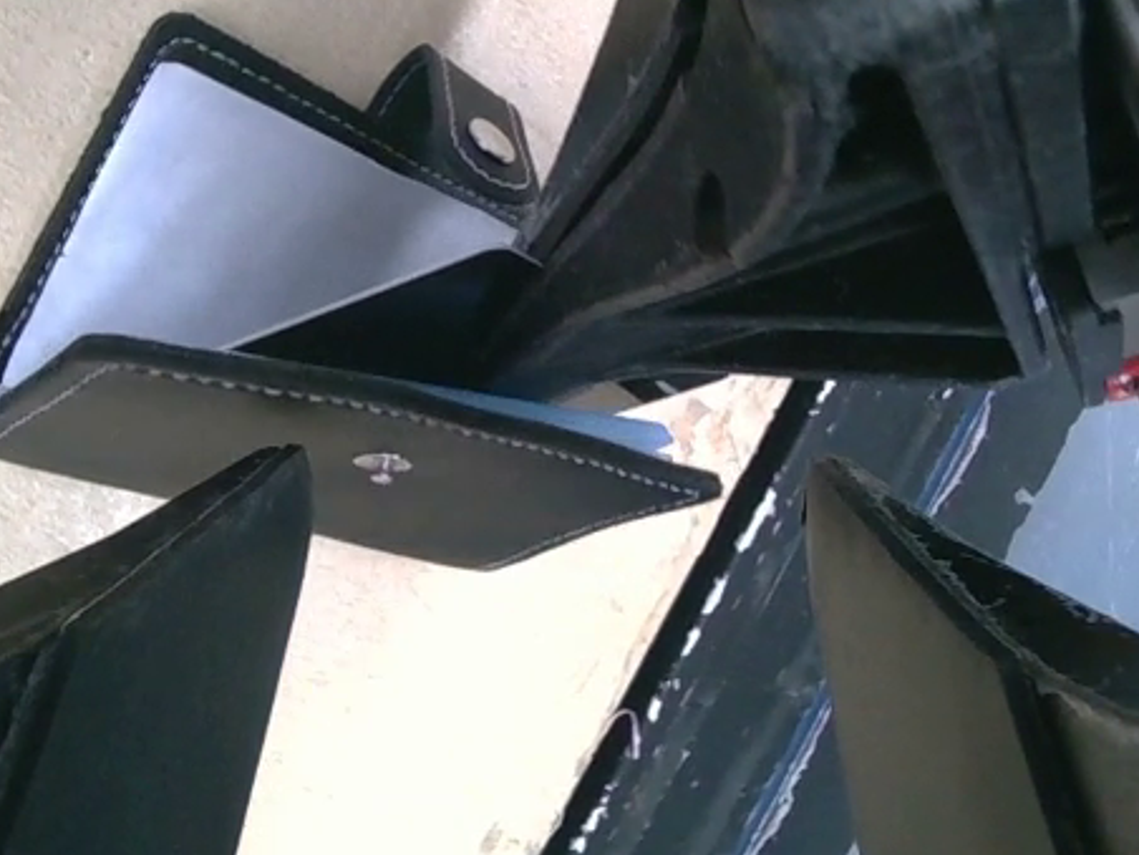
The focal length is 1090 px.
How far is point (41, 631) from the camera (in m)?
0.082
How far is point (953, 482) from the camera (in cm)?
32.9
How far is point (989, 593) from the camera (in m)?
0.094
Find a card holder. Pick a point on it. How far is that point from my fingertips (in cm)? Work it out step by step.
Where the fingertips would meet: pixel (553, 477), depth ≈ 14.8 cm
Card holder: pixel (278, 266), depth ≈ 19.7 cm
Forward = object depth − fingertip depth = 19.7 − 14.8 = 4.9 cm
Right of the fingertips ≈ -5.3 cm
Down from the fingertips ≈ -3.0 cm
Total distance = √(forward² + right² + down²) = √(4.9² + (-5.3)² + (-3.0)²) = 7.8 cm
